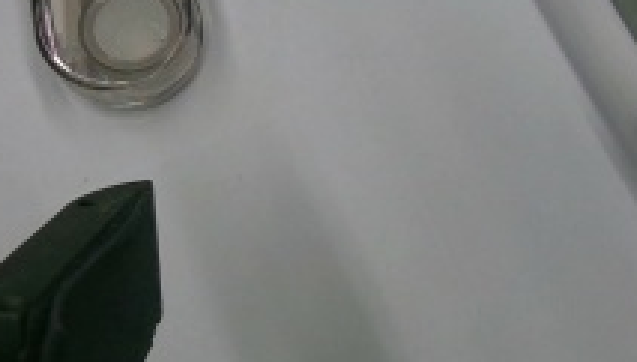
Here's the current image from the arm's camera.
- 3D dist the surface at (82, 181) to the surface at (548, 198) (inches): 5
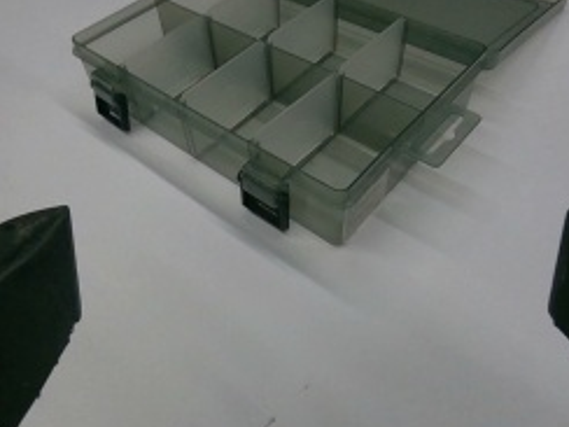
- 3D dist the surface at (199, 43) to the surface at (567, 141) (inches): 8
